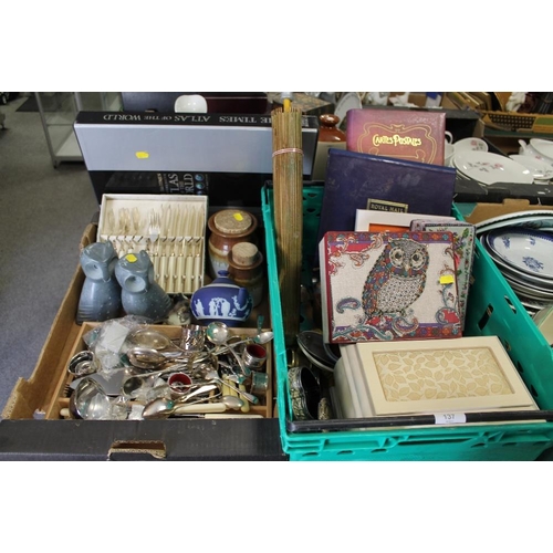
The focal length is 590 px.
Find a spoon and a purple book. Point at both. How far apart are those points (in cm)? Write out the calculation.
Spoon: at (184, 407), depth: about 101.8 cm
Purple book: at (382, 188), depth: about 115.1 cm
Gap in the image plane: about 53.6 cm
Depth gap = 115.1 - 101.8 = 13.3 cm
Total distance = sqrt(gap in the image plane^2 + depth gap^2) = sqrt(53.6^2 + 13.3^2) = 55.2 cm
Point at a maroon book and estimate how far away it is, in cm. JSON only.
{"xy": [397, 134], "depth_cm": 119.0}
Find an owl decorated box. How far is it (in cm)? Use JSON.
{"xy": [388, 287], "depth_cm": 104.0}
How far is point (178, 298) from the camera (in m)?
1.263
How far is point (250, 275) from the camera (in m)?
1.209
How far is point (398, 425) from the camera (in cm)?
81.4
